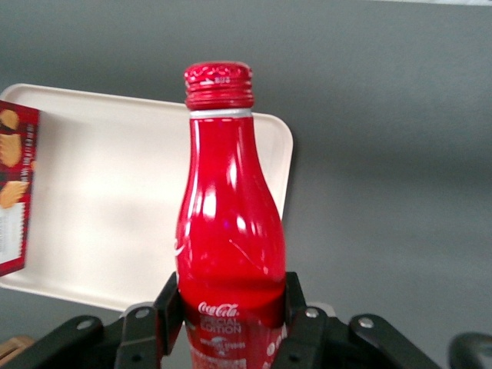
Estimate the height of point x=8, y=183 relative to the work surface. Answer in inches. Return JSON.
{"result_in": 1.3}
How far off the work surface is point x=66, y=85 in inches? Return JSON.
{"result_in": 0.0}
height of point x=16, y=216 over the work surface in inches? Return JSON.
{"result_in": 0.8}
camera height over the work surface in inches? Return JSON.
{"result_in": 14.4}
